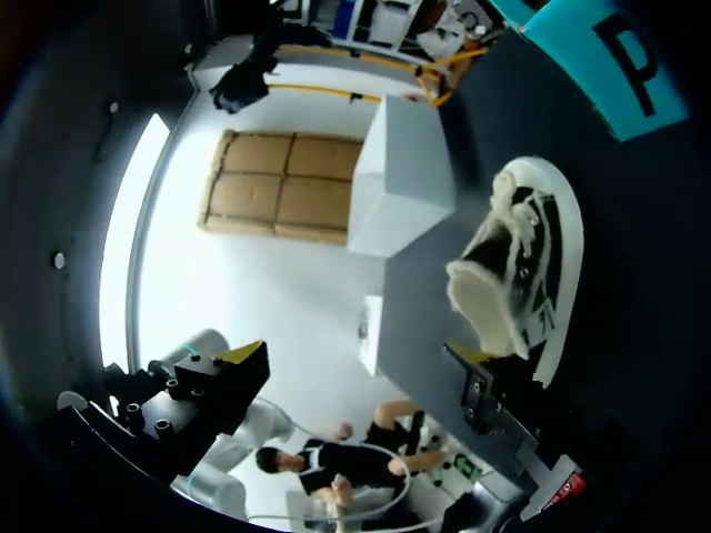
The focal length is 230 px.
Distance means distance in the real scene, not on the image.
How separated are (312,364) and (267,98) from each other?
2252 millimetres

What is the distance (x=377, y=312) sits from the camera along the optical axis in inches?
49.97

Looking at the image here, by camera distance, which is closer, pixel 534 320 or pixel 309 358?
pixel 534 320

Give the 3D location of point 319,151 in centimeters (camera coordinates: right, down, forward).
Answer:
(-26.3, -78.9, 152.8)

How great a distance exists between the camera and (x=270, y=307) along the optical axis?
146.8cm

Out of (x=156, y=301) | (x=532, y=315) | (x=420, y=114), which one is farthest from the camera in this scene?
(x=156, y=301)

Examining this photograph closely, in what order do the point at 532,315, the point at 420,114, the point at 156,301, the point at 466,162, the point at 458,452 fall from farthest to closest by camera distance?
the point at 156,301, the point at 458,452, the point at 420,114, the point at 466,162, the point at 532,315

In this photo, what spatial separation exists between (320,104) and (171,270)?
1811 millimetres

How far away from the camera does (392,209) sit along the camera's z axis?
1.391 feet

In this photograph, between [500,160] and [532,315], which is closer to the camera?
[532,315]

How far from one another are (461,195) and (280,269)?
133.5cm

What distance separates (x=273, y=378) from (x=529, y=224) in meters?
1.646

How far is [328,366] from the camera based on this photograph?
4.868ft

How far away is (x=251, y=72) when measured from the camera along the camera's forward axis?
1007mm

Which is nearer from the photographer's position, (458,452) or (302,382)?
(458,452)

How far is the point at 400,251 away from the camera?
65.3 cm

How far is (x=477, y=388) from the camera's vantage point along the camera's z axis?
7.2 centimetres

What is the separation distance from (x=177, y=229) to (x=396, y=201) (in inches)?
69.50

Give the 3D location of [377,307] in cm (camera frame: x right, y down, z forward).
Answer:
(11.3, 24.2, 128.4)

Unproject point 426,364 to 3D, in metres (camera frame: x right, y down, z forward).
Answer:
(0.139, 0.205, 0.429)

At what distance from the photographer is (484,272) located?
15.4 cm

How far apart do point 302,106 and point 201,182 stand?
3.478 feet

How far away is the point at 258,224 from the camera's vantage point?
1418 millimetres
